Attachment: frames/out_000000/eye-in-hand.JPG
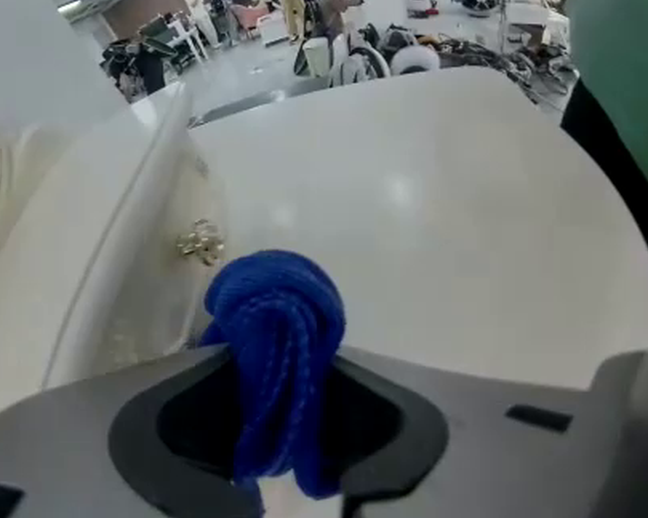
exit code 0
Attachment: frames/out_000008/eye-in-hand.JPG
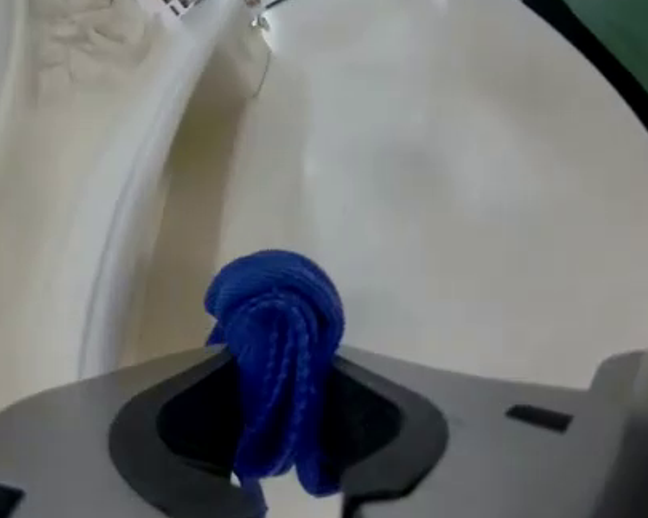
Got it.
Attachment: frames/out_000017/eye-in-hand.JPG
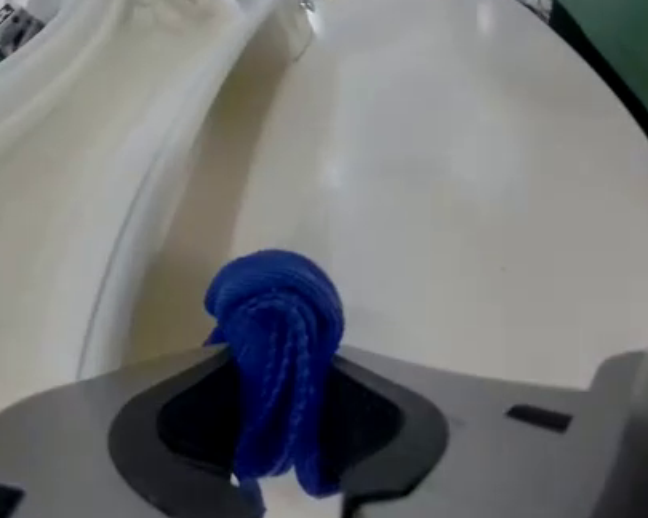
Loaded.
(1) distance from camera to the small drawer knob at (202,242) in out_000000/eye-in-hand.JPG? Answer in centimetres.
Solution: around 11.5 centimetres
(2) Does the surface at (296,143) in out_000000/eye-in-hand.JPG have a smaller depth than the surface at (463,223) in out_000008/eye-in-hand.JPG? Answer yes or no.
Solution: no
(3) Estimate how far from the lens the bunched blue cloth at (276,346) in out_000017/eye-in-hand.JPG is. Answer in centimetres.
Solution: around 9.0 centimetres
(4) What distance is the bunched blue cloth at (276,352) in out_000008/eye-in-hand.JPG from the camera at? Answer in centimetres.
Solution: around 9.2 centimetres
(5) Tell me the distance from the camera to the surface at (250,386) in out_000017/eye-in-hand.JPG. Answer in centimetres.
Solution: around 9.0 centimetres
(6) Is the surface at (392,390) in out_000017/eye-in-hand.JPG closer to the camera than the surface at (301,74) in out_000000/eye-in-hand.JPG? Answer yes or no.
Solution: yes
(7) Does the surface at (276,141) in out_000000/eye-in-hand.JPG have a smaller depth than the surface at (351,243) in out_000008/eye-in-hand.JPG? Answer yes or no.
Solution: no
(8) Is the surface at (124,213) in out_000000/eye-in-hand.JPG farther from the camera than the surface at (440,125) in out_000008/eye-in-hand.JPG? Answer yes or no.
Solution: no
